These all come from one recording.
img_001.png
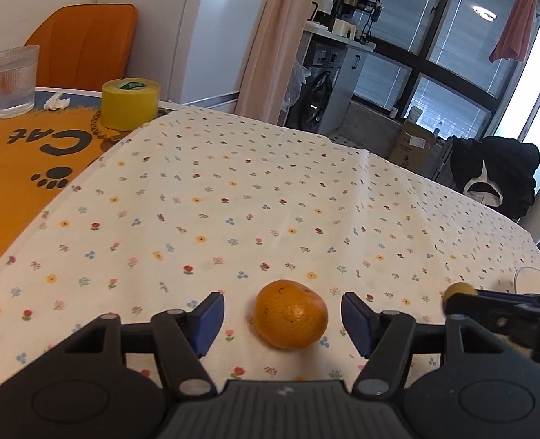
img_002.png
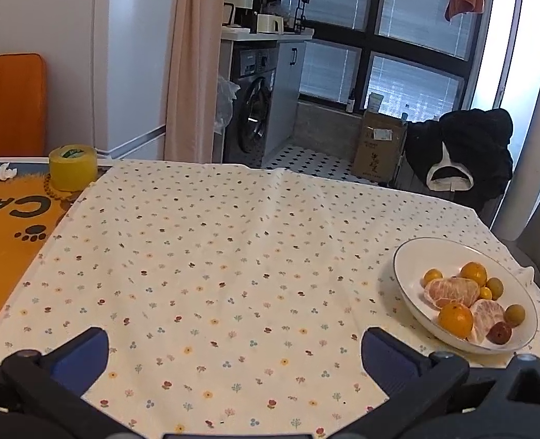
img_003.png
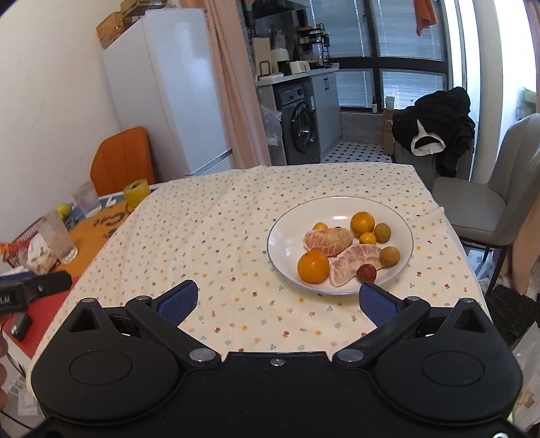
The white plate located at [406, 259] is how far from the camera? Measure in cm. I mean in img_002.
Its depth is about 46.4 cm.
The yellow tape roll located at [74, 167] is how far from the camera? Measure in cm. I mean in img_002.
Approximately 53.1 cm.
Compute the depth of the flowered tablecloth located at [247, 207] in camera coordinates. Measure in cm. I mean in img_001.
Looks like 27.5 cm.
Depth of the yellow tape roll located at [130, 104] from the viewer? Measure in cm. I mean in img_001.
Approximately 32.7 cm.
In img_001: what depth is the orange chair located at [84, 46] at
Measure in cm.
I'd estimate 72.2 cm.
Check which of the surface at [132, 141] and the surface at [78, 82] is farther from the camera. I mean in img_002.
The surface at [132, 141], it's more distant.
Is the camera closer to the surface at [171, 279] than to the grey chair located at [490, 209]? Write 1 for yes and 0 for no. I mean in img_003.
1
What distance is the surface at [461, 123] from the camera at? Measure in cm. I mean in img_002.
Maybe 129.9 cm.
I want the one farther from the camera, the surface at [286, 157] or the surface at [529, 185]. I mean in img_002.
The surface at [286, 157] sits farther back.
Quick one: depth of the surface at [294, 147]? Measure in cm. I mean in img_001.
About 41.3 cm.
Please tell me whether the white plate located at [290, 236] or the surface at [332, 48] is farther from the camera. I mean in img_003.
The surface at [332, 48] lies farther out.
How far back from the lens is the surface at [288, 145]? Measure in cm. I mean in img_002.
About 301.0 cm from the camera.
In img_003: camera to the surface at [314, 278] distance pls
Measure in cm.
The camera is 31.0 cm from the surface at [314, 278].
